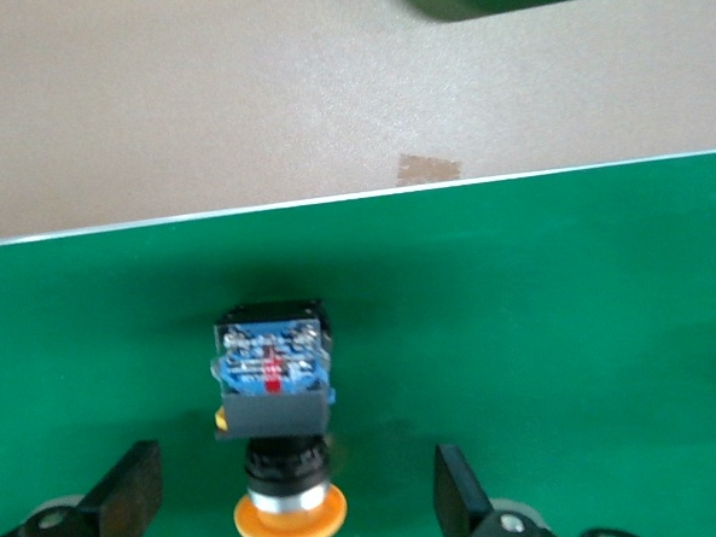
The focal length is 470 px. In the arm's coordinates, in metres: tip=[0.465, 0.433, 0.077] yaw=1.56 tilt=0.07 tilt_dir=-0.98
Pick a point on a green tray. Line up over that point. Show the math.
Green tray: pixel (524, 321)
Going straight down, the gripper lands at: (301, 456)
Gap right in the image ≈ 0.077 m
Gap up in the image ≈ 0.047 m
Image right, in the arm's axes = (cos(yaw), sin(yaw)) = (cos(1.56), sin(1.56)) = (0.011, 1.000)
Image up, in the arm's axes = (-sin(yaw), cos(yaw)) = (-1.000, 0.011)
Move = gap right × image right + gap up × image up = 0.077 × (0.011, 1.000) + 0.047 × (-1.000, 0.011) = (-0.046, 0.078) m
Goal = tip + move = (0.465, 0.433) + (-0.046, 0.078) = (0.419, 0.511) m
Distance to move = √((-0.046)² + 0.078²) = 0.091 m
Lined up before the move (within 0.02 m)? 0.091 ≥ 0.02, so no
